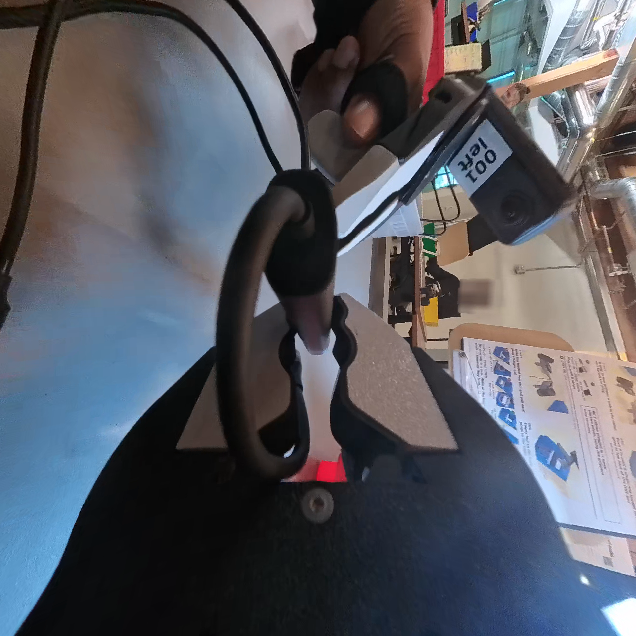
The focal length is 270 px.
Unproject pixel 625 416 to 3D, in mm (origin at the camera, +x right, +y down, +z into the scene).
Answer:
(543, 174, 471)

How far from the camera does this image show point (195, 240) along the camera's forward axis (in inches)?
6.07

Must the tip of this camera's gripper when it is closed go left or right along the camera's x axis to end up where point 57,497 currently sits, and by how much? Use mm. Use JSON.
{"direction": "left", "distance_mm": 93}

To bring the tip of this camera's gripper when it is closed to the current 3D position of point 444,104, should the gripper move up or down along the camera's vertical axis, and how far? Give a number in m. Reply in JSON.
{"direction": "up", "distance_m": 0.090}

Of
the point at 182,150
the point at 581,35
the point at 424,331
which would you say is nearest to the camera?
the point at 182,150

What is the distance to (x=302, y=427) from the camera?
207mm

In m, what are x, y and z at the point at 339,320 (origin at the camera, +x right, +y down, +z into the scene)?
(0.009, 0.001, 0.114)

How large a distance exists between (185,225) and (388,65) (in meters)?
0.13

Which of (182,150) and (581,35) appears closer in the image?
(182,150)

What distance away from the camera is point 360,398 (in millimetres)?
75

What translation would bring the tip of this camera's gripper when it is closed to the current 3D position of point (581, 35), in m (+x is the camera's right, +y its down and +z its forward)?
(3.593, -3.841, 3.489)

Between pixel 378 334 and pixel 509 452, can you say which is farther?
pixel 378 334

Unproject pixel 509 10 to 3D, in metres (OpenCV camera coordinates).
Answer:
(2.997, -4.819, 4.181)

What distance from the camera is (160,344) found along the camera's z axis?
13.3cm

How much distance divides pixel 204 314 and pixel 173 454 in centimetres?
10.8

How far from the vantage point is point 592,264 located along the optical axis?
387.7 centimetres

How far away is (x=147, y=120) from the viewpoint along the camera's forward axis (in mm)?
131

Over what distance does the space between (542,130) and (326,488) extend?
22.091ft

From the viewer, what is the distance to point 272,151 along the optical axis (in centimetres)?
21.7

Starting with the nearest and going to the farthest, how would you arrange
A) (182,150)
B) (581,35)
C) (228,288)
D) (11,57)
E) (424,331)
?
(228,288)
(11,57)
(182,150)
(424,331)
(581,35)

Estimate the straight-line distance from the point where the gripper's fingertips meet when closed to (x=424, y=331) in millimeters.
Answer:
2210

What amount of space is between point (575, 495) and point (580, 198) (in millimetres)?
5504

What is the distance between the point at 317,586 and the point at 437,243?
248.8 centimetres

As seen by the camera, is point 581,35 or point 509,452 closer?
point 509,452

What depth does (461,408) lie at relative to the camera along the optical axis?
0.07 meters

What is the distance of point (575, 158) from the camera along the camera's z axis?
11.324 ft

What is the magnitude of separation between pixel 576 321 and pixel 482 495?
537.7cm
